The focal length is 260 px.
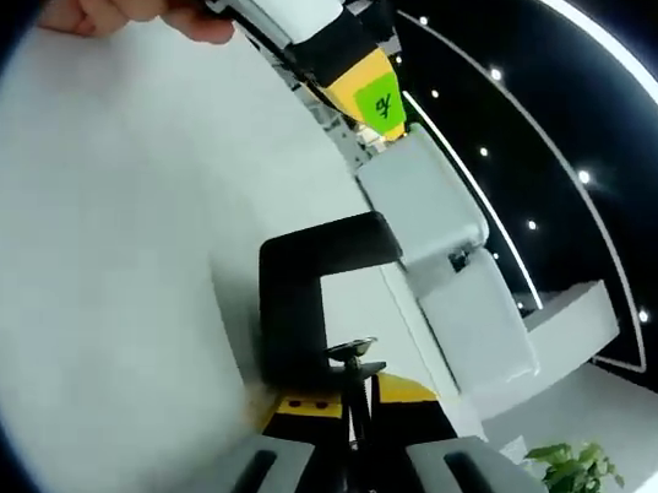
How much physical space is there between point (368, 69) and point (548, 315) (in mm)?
3143

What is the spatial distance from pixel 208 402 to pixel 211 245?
0.068 metres

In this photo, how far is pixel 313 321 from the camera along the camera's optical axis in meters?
0.111

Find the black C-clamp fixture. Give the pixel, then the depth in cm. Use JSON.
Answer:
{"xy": [298, 292], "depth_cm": 11.2}

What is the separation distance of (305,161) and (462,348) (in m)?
0.611

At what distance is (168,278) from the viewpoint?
8.1 cm

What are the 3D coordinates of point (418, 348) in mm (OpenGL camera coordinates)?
(142, -168, -381)

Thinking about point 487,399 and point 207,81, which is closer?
point 207,81

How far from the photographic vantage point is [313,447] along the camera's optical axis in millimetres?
54

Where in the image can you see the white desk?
[94,261]

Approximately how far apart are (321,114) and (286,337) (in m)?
3.297

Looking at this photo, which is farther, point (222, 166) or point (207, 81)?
point (207, 81)

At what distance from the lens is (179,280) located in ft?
0.279

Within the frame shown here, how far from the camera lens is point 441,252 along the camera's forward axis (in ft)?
2.290

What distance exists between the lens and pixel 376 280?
374 millimetres

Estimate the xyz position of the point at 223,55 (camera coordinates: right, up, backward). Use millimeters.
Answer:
(-144, 238, -242)

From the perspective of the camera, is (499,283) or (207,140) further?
(499,283)

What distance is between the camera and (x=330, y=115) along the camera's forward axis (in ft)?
9.496

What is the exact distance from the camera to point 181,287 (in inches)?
3.33
